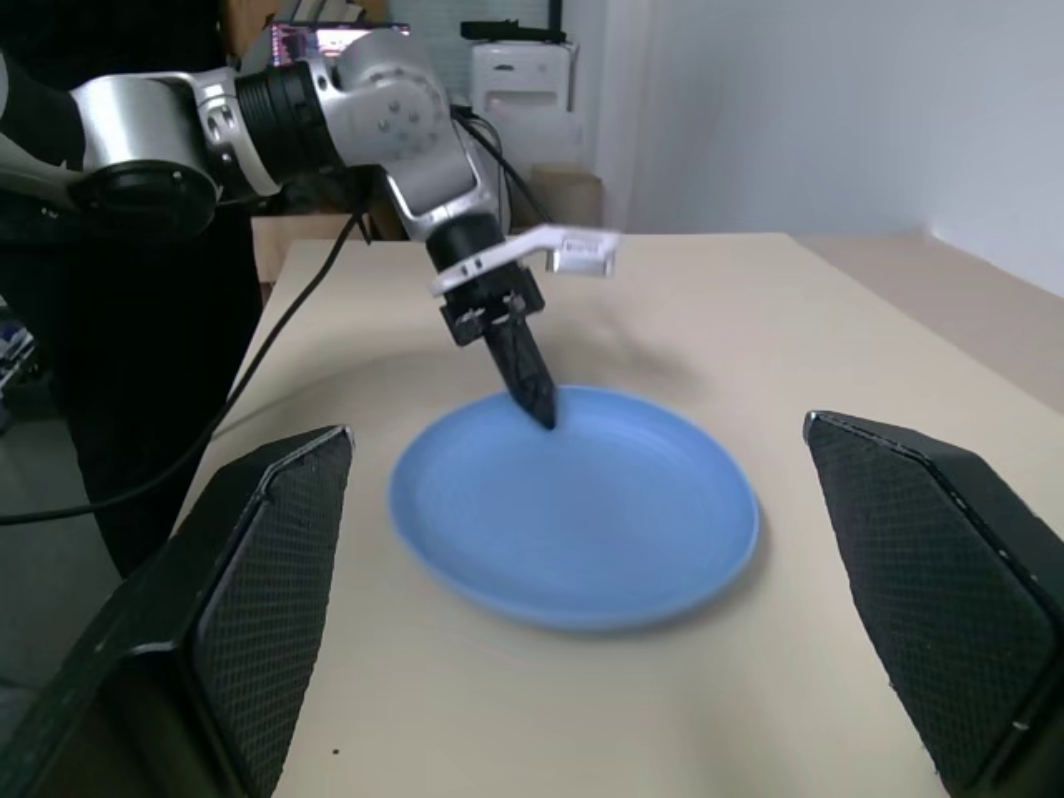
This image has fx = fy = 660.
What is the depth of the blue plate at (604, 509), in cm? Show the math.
Real span ≈ 18.5 cm
Edge pixels: (391, 509), (755, 509)
Span in pixels = 755 − 391 = 364 px
Distance = focal length × real span ÷ span in pixels = 660 × 18.5 ÷ 364 = 33.5 cm
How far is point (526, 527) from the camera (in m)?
0.34
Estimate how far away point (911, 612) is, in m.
0.07
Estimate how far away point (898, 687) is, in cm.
7.8
